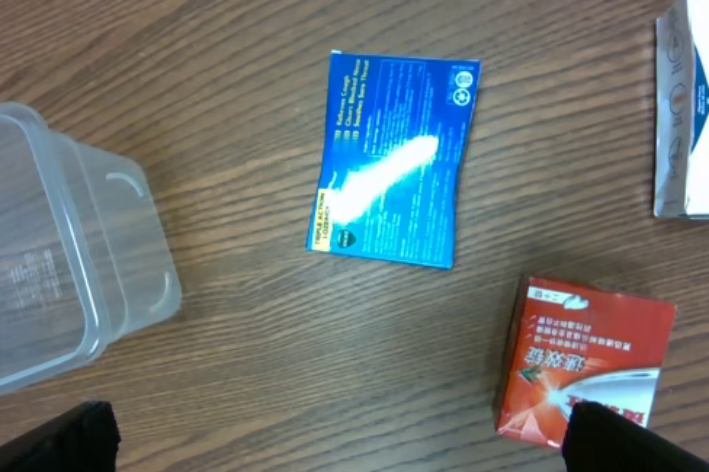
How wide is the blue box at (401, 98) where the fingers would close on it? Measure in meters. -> approximately 0.074 m
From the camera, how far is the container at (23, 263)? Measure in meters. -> approximately 0.344 m
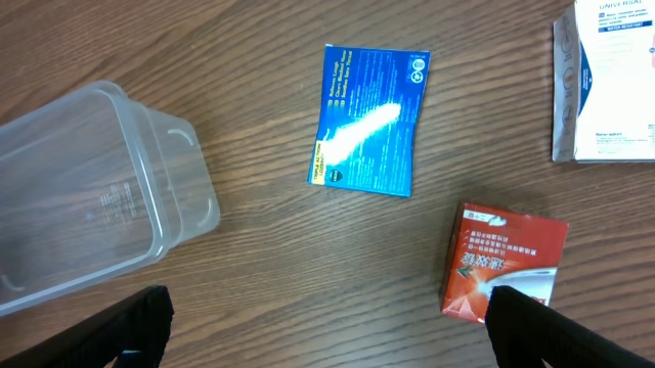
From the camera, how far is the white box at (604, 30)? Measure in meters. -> approximately 0.218 m
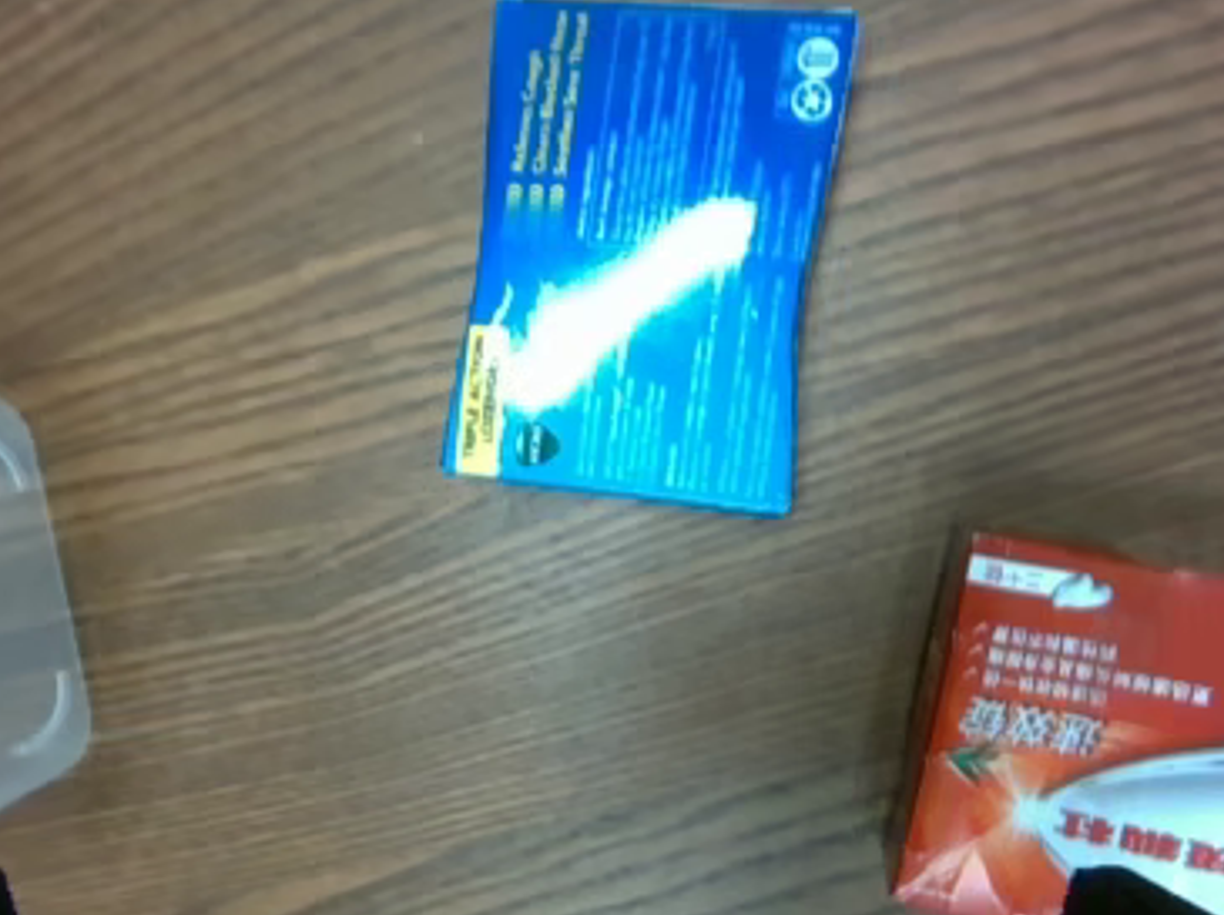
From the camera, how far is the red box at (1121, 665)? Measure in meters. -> approximately 0.230 m
